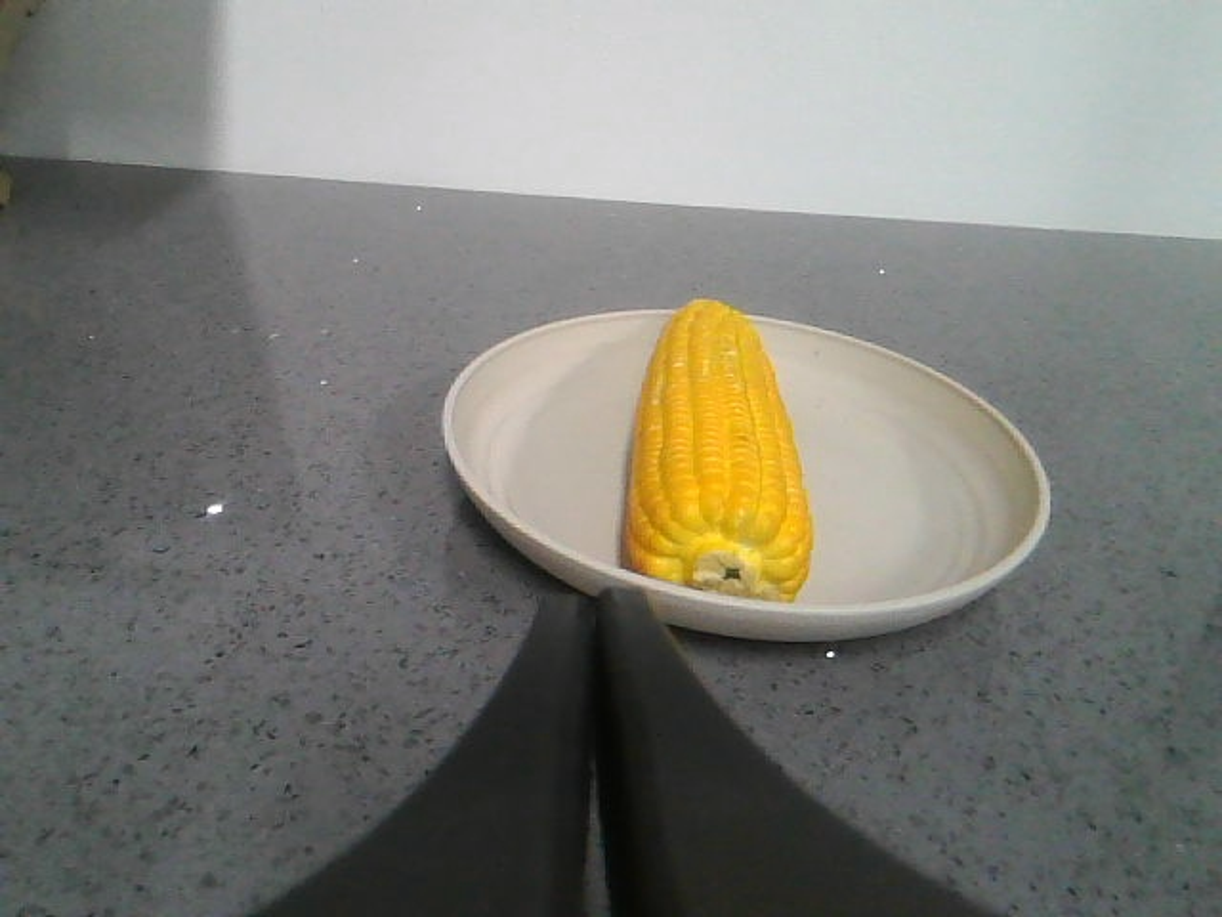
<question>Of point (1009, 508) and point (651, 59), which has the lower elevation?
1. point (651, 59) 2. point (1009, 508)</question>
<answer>2. point (1009, 508)</answer>
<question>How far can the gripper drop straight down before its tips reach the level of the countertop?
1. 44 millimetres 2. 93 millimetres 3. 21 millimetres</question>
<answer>2. 93 millimetres</answer>
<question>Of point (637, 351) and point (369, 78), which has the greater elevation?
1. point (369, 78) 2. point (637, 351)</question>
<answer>1. point (369, 78)</answer>
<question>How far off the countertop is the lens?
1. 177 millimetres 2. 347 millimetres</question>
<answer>1. 177 millimetres</answer>
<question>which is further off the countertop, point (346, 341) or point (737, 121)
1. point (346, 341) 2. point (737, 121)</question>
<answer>2. point (737, 121)</answer>
